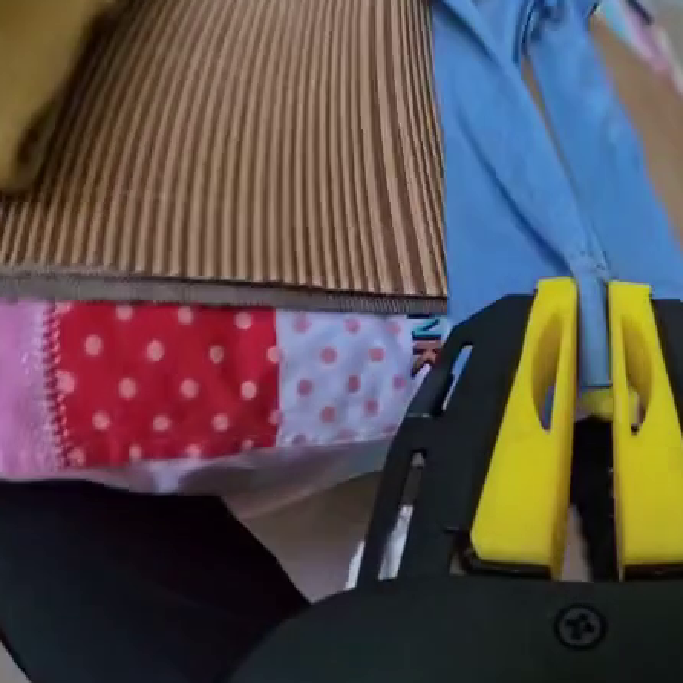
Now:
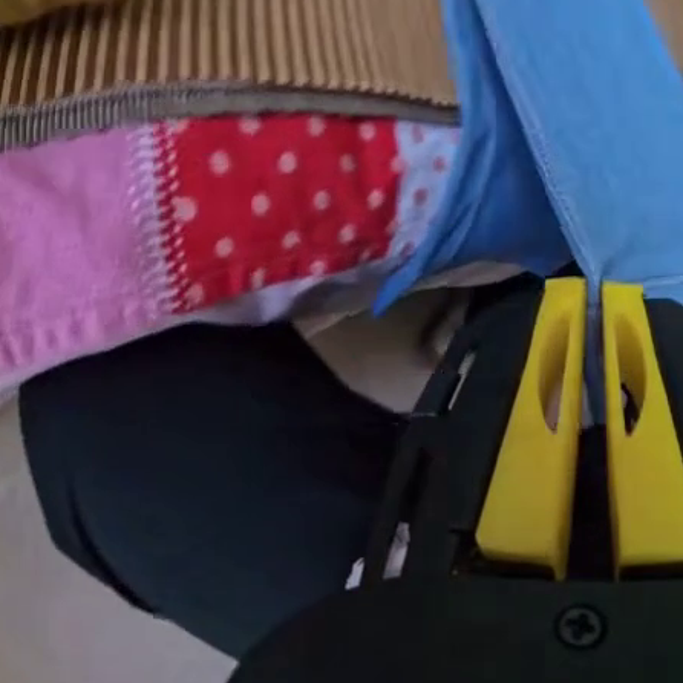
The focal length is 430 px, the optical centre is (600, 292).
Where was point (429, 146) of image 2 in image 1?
[316, 336]
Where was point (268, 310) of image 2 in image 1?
[163, 483]
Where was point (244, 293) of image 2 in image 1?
[126, 464]
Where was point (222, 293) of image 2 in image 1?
[104, 460]
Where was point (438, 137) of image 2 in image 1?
[329, 326]
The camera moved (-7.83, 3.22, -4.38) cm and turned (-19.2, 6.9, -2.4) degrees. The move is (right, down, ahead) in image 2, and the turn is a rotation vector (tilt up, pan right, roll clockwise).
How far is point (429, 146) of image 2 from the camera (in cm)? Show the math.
Match in image 1: (316, 336)
Lens distortion: too large to triangulate
Estimated depth ≈ 21.5 cm
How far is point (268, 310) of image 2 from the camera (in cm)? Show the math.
Match in image 1: (163, 483)
Lens distortion: too large to triangulate
Estimated depth ≈ 16.9 cm
